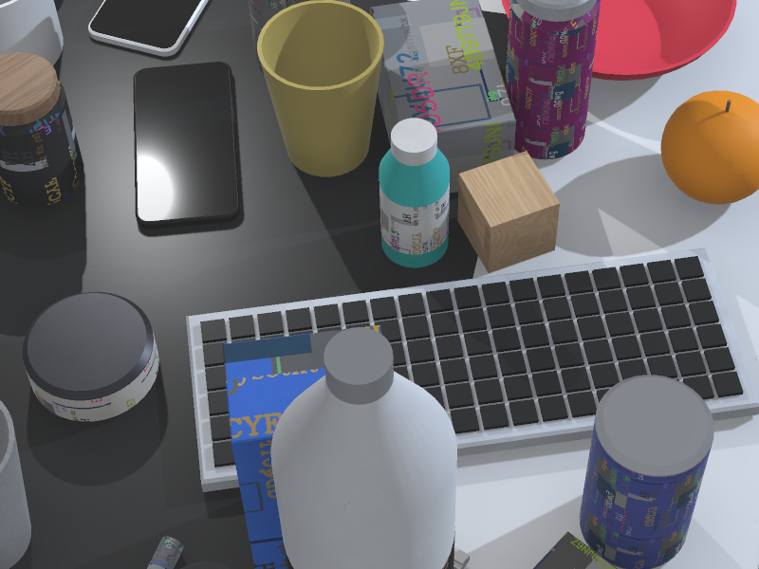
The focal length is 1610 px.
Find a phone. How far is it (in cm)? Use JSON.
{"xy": [185, 146], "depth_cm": 117.4}
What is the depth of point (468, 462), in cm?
102.0
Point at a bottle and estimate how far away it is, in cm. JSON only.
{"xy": [414, 195], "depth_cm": 105.1}
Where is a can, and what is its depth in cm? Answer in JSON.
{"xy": [91, 357], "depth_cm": 103.2}
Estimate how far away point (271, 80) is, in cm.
108.7
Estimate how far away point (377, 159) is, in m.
1.17
